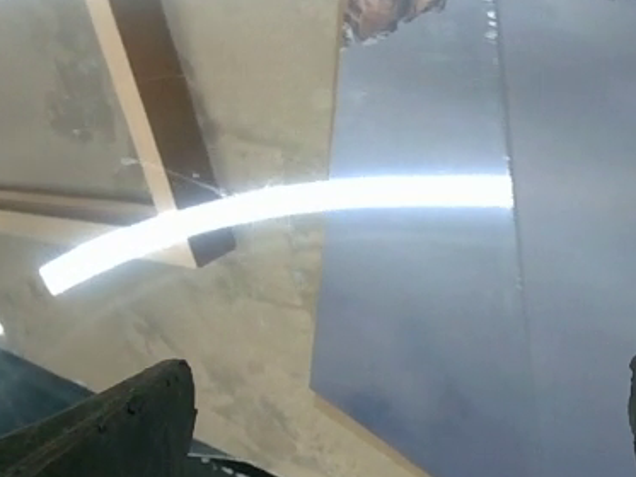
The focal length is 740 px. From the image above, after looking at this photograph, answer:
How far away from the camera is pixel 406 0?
19.8cm

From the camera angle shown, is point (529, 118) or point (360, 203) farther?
point (360, 203)

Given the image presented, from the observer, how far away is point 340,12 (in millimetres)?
216

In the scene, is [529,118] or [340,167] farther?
[340,167]

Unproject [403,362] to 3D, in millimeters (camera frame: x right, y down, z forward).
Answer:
(31, 44, 262)

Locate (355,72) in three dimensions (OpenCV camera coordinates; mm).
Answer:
(12, -49, 221)

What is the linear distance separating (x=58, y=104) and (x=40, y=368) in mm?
254

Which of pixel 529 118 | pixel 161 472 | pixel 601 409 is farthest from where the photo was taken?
pixel 601 409

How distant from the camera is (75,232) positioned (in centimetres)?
41.6

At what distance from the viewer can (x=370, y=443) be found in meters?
0.302

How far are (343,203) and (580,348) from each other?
0.091 metres

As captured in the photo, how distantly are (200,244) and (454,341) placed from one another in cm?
13.4

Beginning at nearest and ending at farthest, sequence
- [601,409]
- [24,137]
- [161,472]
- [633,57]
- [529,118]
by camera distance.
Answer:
1. [161,472]
2. [633,57]
3. [529,118]
4. [601,409]
5. [24,137]

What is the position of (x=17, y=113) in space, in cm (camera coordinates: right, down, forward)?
(-15.1, -6.4, 40.1)

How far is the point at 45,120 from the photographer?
0.383 meters

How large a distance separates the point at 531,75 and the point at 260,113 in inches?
4.44

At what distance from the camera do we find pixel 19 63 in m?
0.377

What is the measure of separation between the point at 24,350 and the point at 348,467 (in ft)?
1.053

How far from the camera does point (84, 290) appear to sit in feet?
1.439

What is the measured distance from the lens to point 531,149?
190mm

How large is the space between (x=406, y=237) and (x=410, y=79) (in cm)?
5.3

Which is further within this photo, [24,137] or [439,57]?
[24,137]

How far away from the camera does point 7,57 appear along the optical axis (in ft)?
1.255
